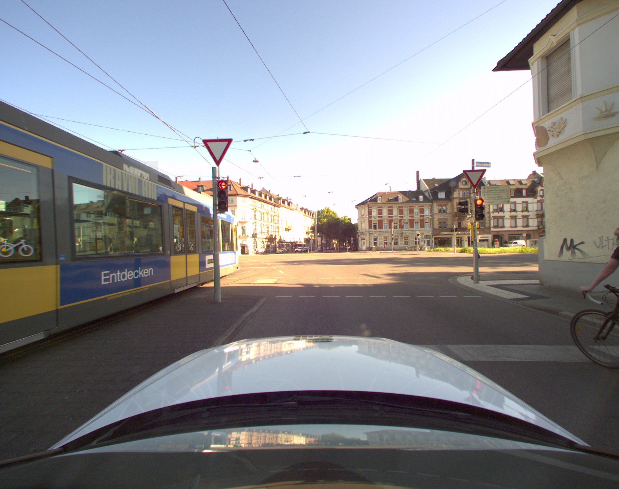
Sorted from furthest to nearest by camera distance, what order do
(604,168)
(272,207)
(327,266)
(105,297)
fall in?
(272,207) > (327,266) > (604,168) > (105,297)

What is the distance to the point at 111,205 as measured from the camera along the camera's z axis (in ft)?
22.9

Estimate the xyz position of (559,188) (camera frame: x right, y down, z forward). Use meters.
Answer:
(7.36, -1.62, 7.05)

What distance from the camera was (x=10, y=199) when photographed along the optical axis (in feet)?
9.63

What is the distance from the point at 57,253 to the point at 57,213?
1.81ft

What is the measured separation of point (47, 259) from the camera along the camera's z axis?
3.26 metres

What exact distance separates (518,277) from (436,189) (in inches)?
2194

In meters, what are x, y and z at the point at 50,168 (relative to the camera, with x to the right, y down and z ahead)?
(-3.60, -1.04, 3.35)

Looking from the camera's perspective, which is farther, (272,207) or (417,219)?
(272,207)

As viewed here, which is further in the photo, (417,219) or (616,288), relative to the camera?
(417,219)

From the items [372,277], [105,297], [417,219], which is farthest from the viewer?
[417,219]

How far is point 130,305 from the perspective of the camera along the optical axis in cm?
468

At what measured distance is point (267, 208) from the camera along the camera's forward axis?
69880 mm

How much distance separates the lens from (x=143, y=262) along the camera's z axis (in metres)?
5.09

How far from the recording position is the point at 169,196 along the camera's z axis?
6149mm

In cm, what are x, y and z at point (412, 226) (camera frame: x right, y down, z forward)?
(2456, -433, 5728)

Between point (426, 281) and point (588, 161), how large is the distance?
555cm

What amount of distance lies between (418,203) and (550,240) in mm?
53962

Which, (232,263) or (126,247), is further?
(232,263)

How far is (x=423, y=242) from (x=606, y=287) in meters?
59.1

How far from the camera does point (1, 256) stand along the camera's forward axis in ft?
9.07

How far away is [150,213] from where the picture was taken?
551cm

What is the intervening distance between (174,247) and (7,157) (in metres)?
3.54
